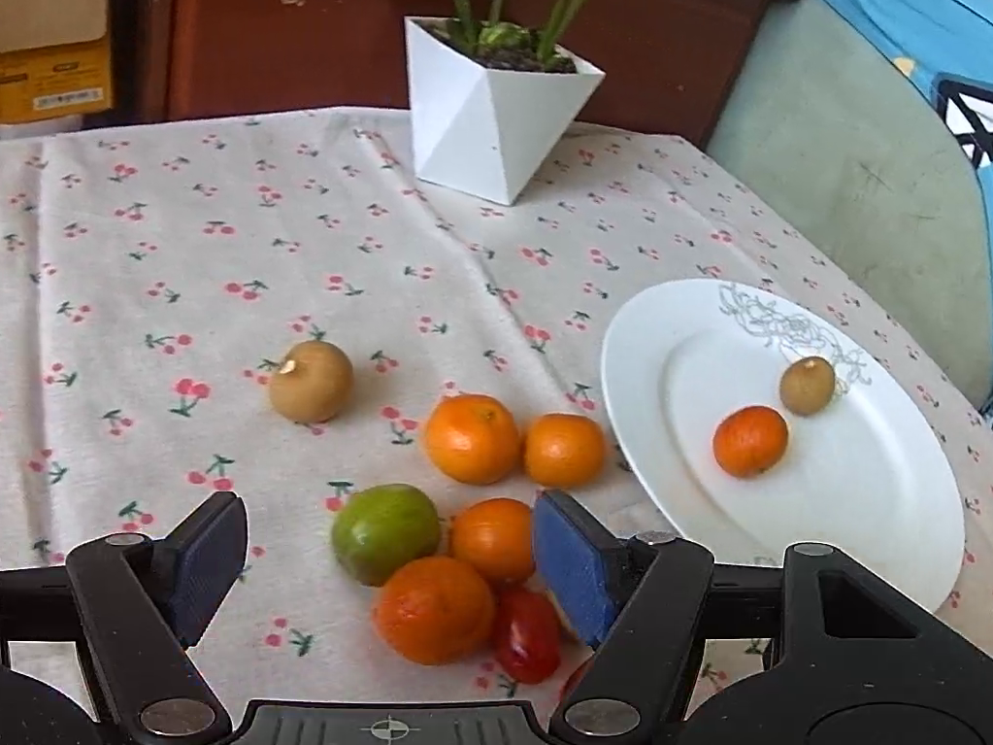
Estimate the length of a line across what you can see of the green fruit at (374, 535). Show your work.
Real size ≈ 3.3 cm
Opposite edges: (336, 559), (432, 501)
Apparent size = √((432 - 336)² + (559 - 501)²) = 112 px
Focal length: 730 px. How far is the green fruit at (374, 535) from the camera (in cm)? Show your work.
Depth = focal length · real size / apparent size = 730 · 3.3 / 112 = 21.5 cm
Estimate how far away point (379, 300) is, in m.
0.315
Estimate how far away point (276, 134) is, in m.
0.407
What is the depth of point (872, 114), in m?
0.437
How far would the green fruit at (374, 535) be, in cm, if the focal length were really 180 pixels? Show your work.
Depth = focal length · real size / apparent size = 180 · 3.3 / 112 = 5.3 cm
